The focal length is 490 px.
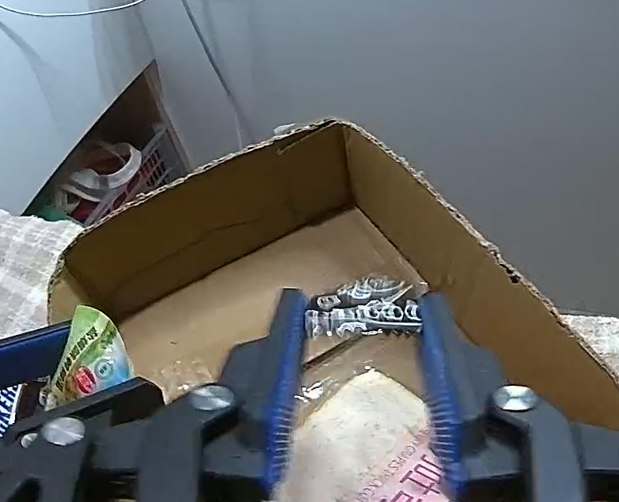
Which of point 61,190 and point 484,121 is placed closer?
point 484,121

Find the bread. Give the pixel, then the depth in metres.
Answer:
[394, 482], 0.140 metres

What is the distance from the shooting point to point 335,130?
0.233 meters

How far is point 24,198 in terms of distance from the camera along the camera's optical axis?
20.95 inches

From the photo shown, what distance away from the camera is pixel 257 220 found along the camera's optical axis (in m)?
0.256

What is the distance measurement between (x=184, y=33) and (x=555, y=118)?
0.515 metres

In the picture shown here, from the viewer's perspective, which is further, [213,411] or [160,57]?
[160,57]

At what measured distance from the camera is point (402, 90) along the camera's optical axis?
1.891ft

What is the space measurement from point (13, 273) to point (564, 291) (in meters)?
0.809

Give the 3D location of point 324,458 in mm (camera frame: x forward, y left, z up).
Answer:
(149, -3, -68)

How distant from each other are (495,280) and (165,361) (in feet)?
0.520

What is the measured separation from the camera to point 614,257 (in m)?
0.666

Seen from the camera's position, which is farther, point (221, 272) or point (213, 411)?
point (221, 272)

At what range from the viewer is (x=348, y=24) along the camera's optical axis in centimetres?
53.0

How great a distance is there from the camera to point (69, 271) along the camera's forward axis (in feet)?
0.708

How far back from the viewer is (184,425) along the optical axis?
0.075 meters

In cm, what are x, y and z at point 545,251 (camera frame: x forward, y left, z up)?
(71.0, -37.2, -0.9)

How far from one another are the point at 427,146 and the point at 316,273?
0.443m
